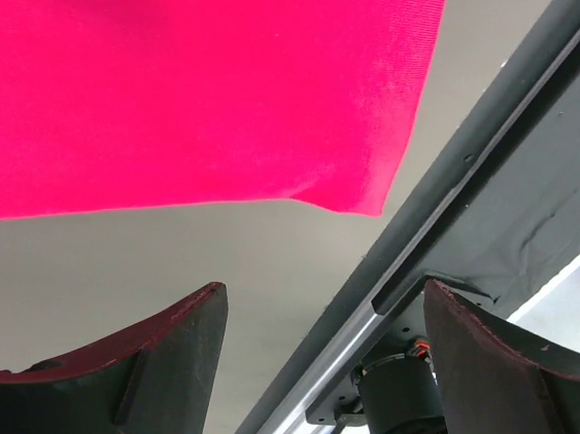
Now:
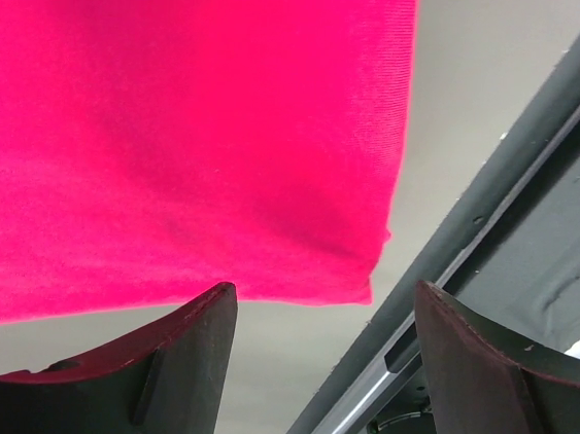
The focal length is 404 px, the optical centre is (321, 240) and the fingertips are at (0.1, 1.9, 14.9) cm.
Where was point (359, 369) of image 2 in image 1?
[345, 315]
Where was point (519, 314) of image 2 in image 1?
[500, 252]
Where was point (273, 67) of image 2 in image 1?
out of view
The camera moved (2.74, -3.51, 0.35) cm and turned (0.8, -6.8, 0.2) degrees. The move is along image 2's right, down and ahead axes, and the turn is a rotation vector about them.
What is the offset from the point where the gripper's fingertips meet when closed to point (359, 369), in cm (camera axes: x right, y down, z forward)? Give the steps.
In image 1: (345, 315)
Lens distortion: small
Corrected for the turn = (345, 315) rotated by (-0.8, 6.8, -0.2) degrees = (394, 322)
Parallax in y = 322 − 369 = -47 px
Pixels from centre = 322 − 240 = 82 px
Depth = (focal length × move down − pixels from centre × move ahead) ÷ parallax = (404 × (-3.51) − 82 × 0.35) ÷ (-47) = (-1418.04 − 28.7) ÷ (-47) = -1446.74 ÷ (-47) = 30.8 cm
Right of the camera = (x − centre x) × depth ÷ focal length = (359 − 321) × 30.8 ÷ 404 = 2.9 cm
Down from the camera = (y − centre y) × depth ÷ focal length = (369 − 240) × 30.8 ÷ 404 = 9.8 cm
From the fingertips = (right, down, depth) − fingertips = (2.9, 9.8, 30.8) − (0.1, 1.9, 14.9) = (2.8, 7.9, 15.9) cm
Between the fingers? no
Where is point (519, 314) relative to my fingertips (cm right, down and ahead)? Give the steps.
In image 1: (500, 252)
Lens distortion: small
Corrected for the turn = (500, 252) rotated by (-0.8, 6.8, -0.2) degrees = (561, 258)
Parallax in y = 258 − 314 = -56 px
Pixels from centre = 258 − 240 = 18 px
Depth = (focal length × move down − pixels from centre × move ahead) ÷ parallax = (404 × (-3.51) − 18 × 0.35) ÷ (-56) = (-1418.04 − 6.3) ÷ (-56) = -1424.34 ÷ (-56) = 25.4 cm
Right of the camera = (x − centre x) × depth ÷ focal length = (519 − 321) × 25.4 ÷ 404 = 12.4 cm
Down from the camera = (y − centre y) × depth ÷ focal length = (314 − 240) × 25.4 ÷ 404 = 4.7 cm
From the fingertips = (right, down, depth) − fingertips = (12.4, 4.7, 25.4) − (0.1, 1.9, 14.9) = (12.3, 2.8, 10.5) cm
Between the fingers? no
